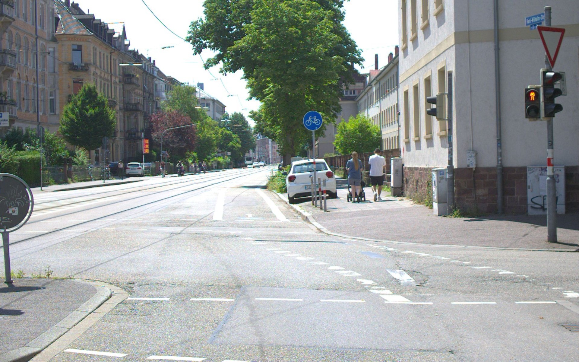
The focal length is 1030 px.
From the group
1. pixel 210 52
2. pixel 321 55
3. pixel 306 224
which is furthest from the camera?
pixel 210 52

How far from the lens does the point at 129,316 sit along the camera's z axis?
33.4ft

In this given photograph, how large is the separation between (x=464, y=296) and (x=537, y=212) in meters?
11.1

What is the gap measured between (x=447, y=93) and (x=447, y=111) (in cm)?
40

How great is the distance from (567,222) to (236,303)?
1169cm

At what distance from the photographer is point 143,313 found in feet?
34.0

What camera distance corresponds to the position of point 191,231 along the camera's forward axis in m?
22.1

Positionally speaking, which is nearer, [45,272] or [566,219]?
[45,272]

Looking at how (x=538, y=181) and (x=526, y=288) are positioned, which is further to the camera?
(x=538, y=181)

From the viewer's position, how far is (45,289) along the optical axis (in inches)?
458

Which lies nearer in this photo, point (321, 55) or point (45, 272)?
point (45, 272)

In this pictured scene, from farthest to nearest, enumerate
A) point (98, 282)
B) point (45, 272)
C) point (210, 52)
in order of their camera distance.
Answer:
1. point (210, 52)
2. point (45, 272)
3. point (98, 282)

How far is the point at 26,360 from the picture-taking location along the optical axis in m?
7.64

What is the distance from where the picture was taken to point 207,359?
8.06m

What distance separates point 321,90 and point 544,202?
3035 cm

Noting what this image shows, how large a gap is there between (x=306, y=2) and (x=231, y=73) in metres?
14.8

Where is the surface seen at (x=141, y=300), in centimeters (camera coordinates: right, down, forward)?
(-158, 131, 1115)

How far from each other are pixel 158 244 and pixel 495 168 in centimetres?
832

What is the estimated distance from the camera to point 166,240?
19.4 m

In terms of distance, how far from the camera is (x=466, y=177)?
2319 cm

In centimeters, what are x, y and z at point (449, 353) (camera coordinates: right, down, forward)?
(132, 143, 842)

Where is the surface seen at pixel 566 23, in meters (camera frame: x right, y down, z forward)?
(6.05, -3.31, 22.41)

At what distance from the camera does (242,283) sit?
500 inches
